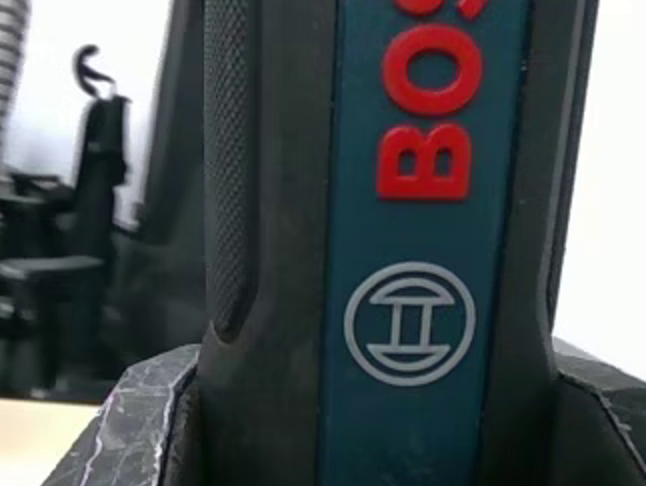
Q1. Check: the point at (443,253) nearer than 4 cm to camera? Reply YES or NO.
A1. NO

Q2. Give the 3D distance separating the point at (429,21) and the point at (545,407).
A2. About 3.9 cm apart.

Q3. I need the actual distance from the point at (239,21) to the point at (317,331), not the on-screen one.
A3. Close to 2.7 cm.

